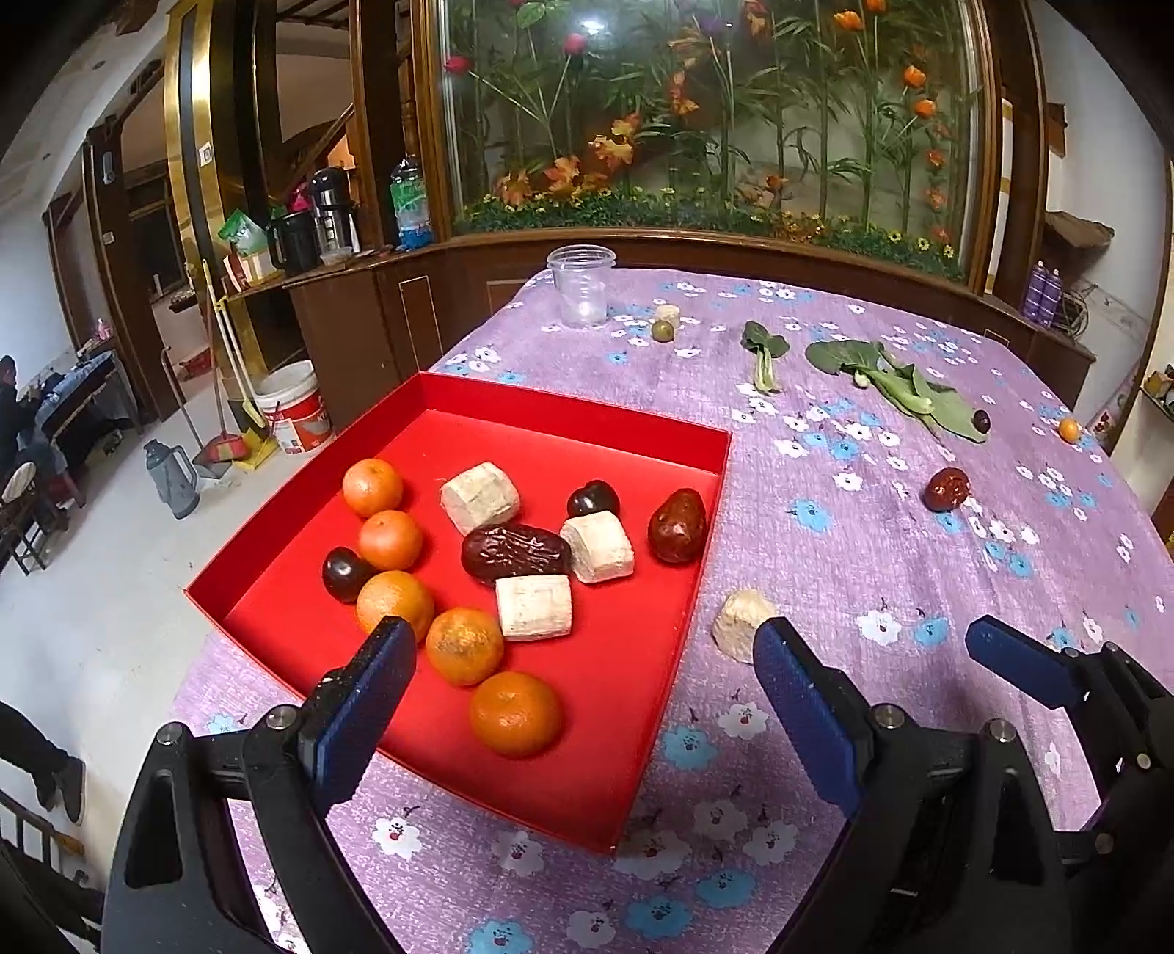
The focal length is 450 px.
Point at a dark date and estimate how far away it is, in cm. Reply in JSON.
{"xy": [503, 551], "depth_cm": 19.9}
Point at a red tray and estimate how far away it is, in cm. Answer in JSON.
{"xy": [438, 425], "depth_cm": 32.3}
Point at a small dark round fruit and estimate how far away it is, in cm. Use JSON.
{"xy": [344, 571], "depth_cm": 19.5}
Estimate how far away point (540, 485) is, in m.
0.27
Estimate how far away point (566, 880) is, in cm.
11.9
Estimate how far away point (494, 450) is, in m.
0.30
